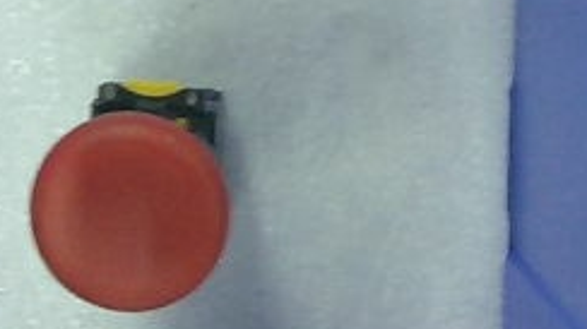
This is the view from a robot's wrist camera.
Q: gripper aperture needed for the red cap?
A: roughly 1.5 inches
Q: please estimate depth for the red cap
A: The camera is 8.1 inches from the red cap.
